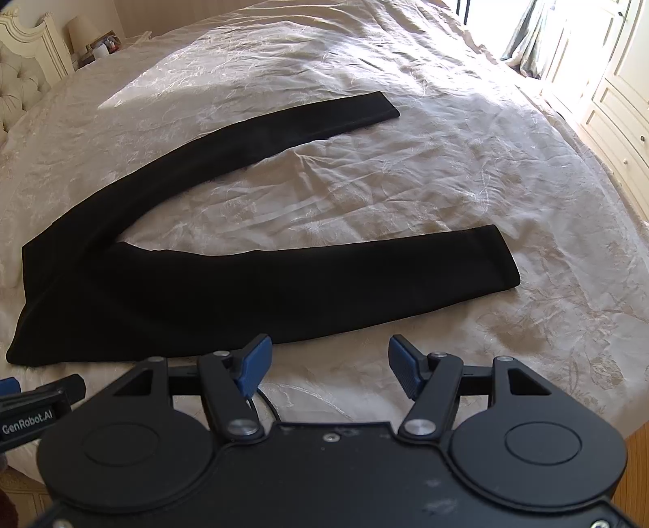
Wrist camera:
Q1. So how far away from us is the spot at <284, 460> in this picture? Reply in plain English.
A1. The spot at <284, 460> sits about 0.048 meters away.

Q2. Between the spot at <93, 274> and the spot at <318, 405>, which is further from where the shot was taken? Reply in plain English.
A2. I'd go with the spot at <93, 274>.

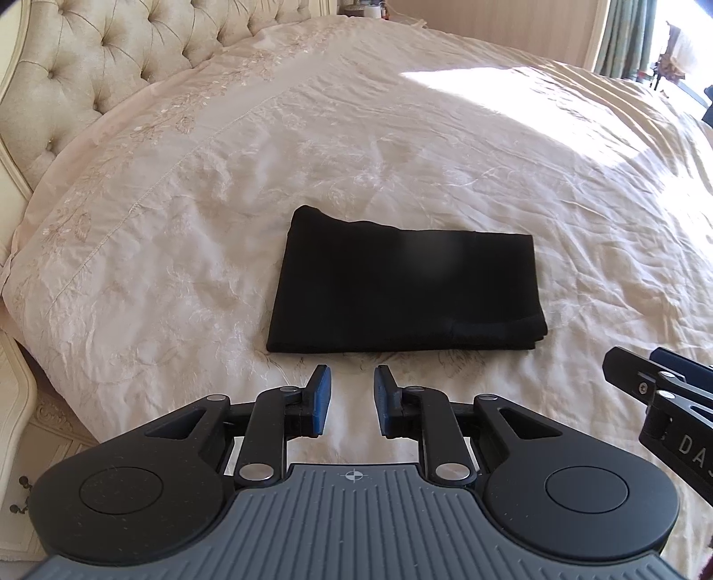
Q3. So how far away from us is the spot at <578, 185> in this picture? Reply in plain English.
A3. The spot at <578, 185> sits about 0.509 meters away.

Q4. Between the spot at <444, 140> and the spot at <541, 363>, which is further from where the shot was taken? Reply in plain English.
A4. I'd go with the spot at <444, 140>.

